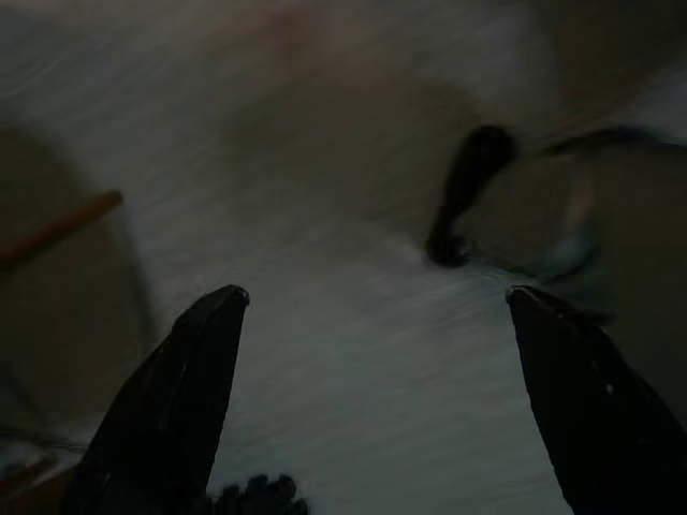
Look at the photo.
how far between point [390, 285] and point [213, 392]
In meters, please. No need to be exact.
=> Around 0.54 meters
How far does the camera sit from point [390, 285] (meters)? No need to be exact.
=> Around 0.62 meters
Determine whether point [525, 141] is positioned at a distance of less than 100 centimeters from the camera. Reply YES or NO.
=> YES
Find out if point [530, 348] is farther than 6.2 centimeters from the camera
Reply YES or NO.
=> YES
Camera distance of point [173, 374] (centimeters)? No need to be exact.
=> Around 7 centimeters
